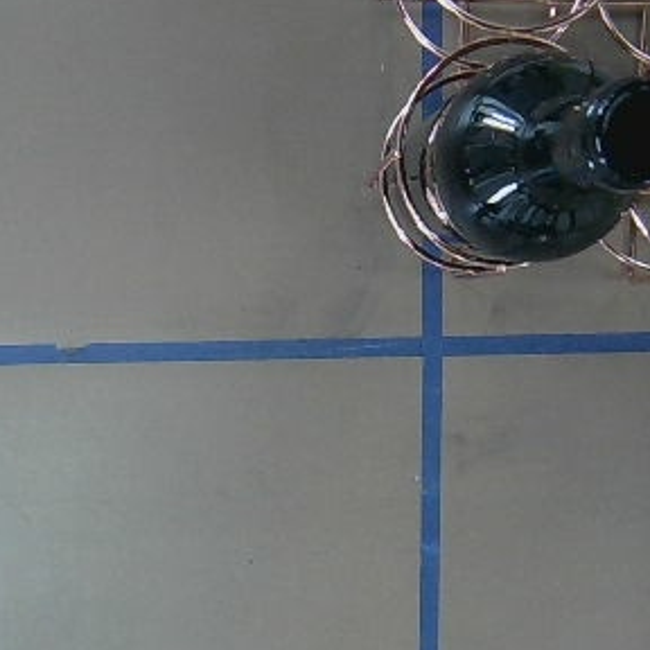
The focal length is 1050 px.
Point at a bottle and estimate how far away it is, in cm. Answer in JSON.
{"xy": [533, 161], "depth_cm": 33.6}
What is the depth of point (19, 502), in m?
0.546
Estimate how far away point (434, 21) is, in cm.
51.1
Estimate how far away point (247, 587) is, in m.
0.549
